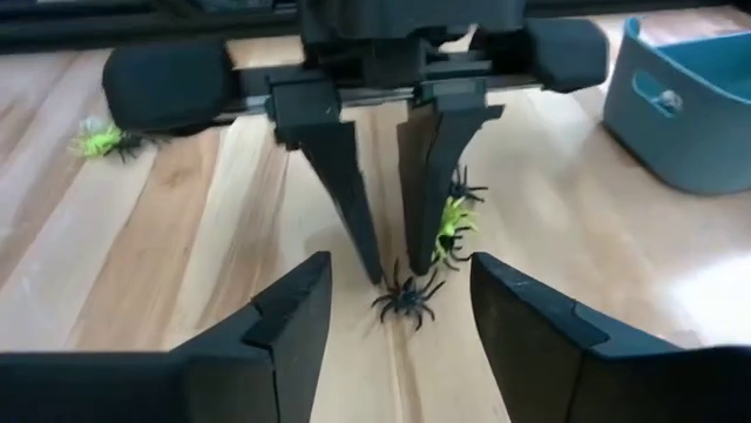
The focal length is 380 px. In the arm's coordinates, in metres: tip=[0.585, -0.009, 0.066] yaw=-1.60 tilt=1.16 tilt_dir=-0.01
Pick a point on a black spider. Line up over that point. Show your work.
Black spider: pixel (460, 189)
Going straight down, the gripper lands at: (405, 361)
Error right in the picture ≈ 0.034 m
Error up in the picture ≈ 0.090 m
Picture right, in the arm's axes = (cos(yaw), sin(yaw)) = (cos(-1.60), sin(-1.60)) = (-0.029, -1.000)
Picture up, in the arm's axes = (-sin(yaw), cos(yaw)) = (1.000, -0.029)
Move = error right × picture right + error up × picture up = 0.034 × (-0.029, -1.000) + 0.090 × (1.000, -0.029) = (0.089, -0.037) m
New position = tip + move = (0.585, -0.009) + (0.089, -0.037) = (0.674, -0.046) m
Distance to move = √(0.089² + (-0.037)²) = 0.096 m
Lined up already (within 0.02 m)? 0.096 ≥ 0.02, so no
